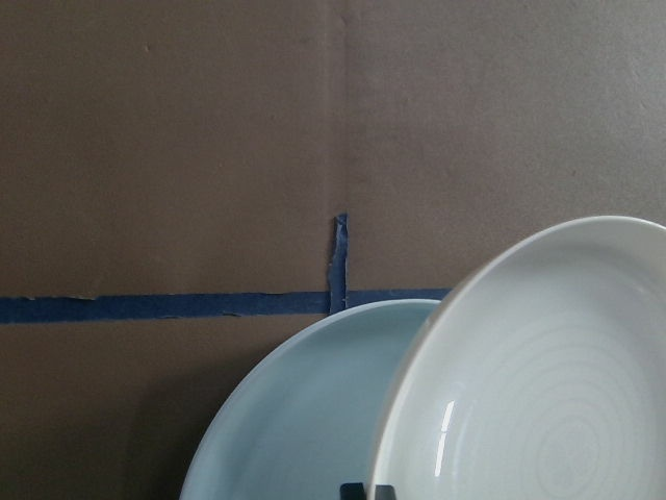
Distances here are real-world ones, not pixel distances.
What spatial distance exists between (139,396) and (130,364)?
13 mm

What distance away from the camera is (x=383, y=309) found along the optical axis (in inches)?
8.20

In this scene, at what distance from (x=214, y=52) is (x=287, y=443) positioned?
167mm

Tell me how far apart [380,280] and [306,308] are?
3.7 centimetres

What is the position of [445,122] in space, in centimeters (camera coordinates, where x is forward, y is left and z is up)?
(24.1, -5.6, 6.7)

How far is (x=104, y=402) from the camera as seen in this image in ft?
0.619

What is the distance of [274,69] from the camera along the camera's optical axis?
21.4cm

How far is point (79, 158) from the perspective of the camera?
0.189 m

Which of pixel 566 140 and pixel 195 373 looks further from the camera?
pixel 566 140

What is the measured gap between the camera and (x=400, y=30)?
235 mm

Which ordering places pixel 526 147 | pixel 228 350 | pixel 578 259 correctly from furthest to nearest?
pixel 526 147 → pixel 228 350 → pixel 578 259

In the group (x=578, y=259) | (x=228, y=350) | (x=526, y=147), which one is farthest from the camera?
(x=526, y=147)

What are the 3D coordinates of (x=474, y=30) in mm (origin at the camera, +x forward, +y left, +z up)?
(248, -72, 116)

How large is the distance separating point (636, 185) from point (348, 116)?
0.582 feet

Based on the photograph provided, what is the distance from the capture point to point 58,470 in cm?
18.3

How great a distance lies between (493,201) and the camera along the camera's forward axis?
0.248 meters

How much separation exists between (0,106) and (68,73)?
2.7 centimetres

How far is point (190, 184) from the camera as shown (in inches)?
7.93

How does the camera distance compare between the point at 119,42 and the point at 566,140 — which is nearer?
the point at 119,42

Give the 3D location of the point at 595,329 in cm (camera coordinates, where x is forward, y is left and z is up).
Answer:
(18.4, -9.9, -2.6)

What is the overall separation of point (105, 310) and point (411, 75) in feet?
0.566

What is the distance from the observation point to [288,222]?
21.4cm
